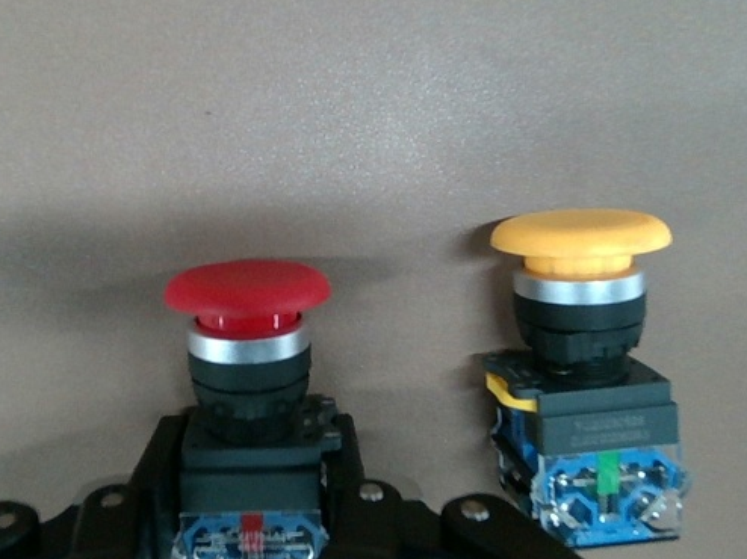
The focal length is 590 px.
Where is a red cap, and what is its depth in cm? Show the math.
Position in the image: (248, 298)
Edge pixels: (165, 299), (327, 299)
Size in the image = 327 - 165 = 162 px
True size ≈ 3.6 cm
Depth = focal length * true size / size in the image = 590 * 3.6 / 162 = 13.1 cm
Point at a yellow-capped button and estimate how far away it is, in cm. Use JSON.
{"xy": [573, 242], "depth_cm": 12.9}
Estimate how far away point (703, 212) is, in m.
0.157
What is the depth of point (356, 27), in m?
0.150
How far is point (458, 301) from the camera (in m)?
0.157
